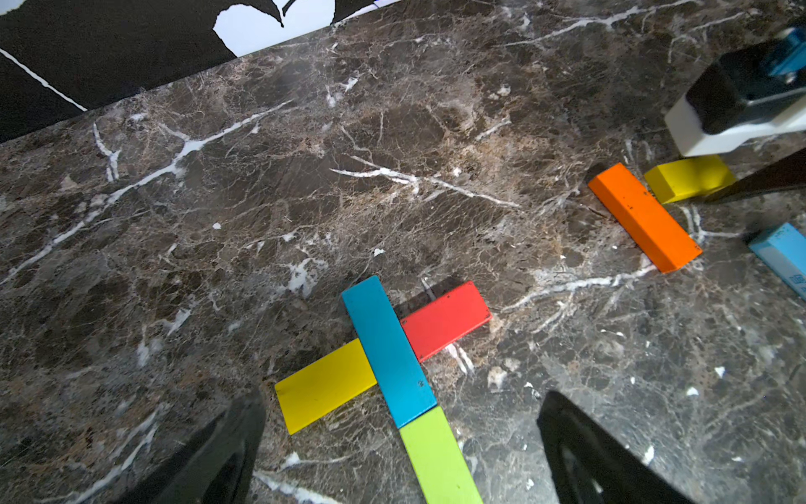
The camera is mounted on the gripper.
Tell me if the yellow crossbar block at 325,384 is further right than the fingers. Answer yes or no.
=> no
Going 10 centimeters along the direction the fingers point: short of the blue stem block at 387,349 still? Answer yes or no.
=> no
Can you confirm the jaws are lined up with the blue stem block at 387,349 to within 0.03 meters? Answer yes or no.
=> no
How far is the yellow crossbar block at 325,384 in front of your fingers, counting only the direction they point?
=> 62 millimeters more.
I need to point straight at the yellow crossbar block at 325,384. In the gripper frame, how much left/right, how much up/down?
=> Move 46 millimeters left and 69 millimeters down.
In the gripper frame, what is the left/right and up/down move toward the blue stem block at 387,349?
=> Move the gripper 6 millimeters left and 56 millimeters down.
